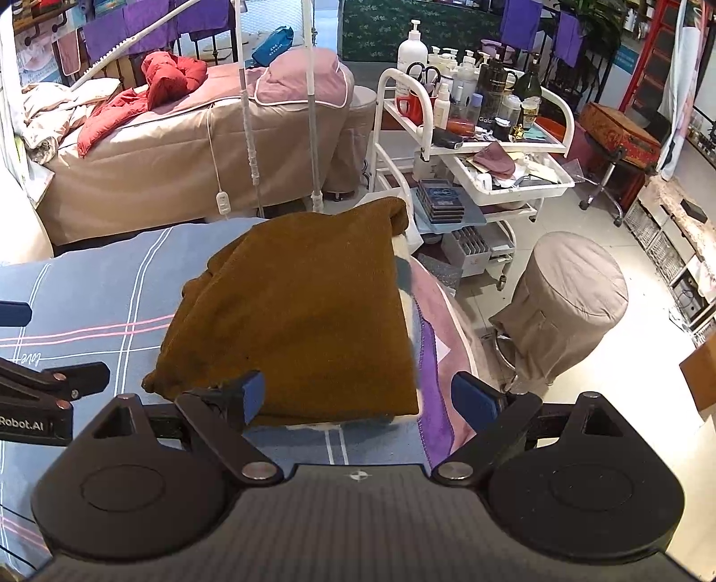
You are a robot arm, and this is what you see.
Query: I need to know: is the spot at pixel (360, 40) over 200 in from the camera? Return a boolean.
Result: false
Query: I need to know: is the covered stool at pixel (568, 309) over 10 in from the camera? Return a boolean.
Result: true
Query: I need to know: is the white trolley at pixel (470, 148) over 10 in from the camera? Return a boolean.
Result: true
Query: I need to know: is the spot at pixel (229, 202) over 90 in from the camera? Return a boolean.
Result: false
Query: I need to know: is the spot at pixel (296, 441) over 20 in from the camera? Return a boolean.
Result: false
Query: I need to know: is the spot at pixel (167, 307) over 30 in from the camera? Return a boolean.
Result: false
